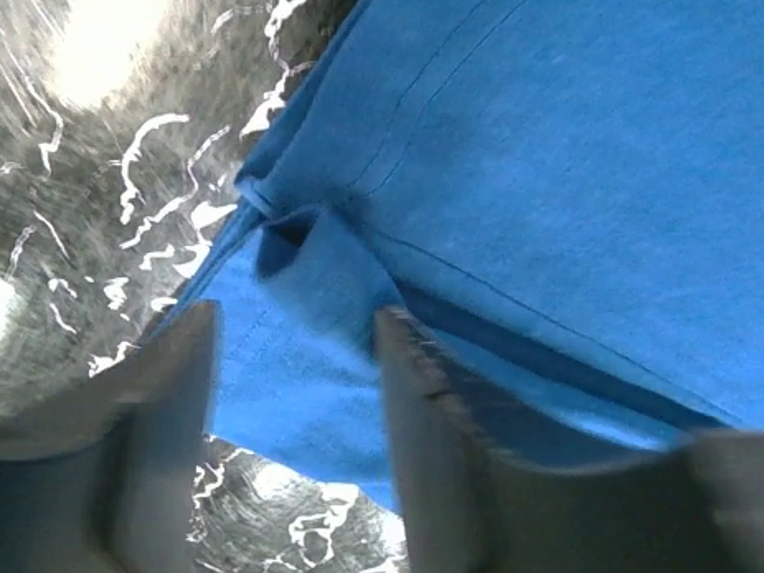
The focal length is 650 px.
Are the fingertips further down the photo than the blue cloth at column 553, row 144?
yes
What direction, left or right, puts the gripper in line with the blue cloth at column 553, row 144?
right
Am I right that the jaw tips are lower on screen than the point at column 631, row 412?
no
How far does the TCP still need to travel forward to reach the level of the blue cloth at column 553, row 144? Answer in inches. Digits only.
1.4
